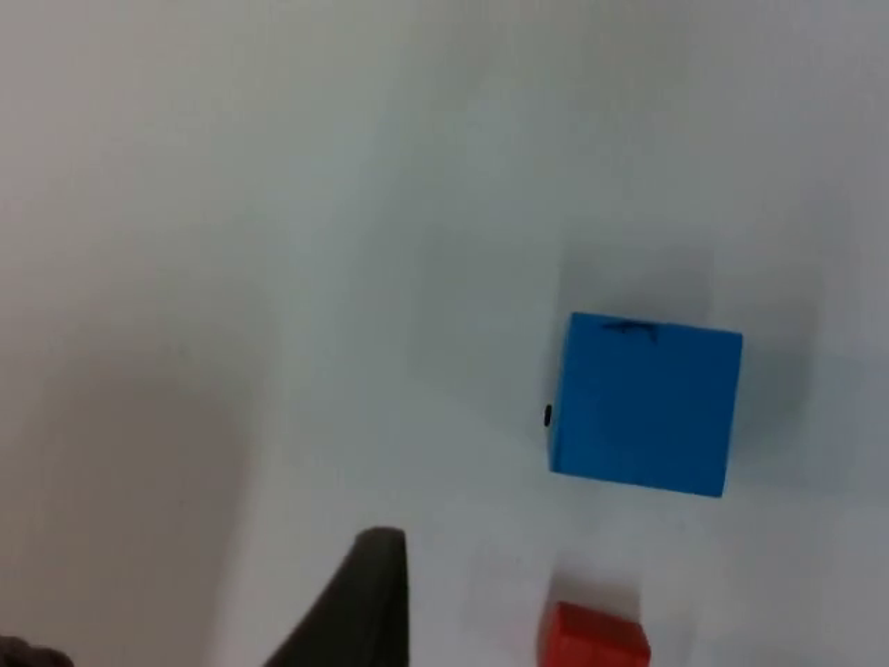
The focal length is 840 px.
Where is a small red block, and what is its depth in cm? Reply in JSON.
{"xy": [597, 644], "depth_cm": 27.0}
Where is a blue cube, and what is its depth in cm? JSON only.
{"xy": [646, 403], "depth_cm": 25.0}
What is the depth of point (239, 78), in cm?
32.0
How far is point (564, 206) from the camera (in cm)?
30.4
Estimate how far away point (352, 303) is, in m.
0.312
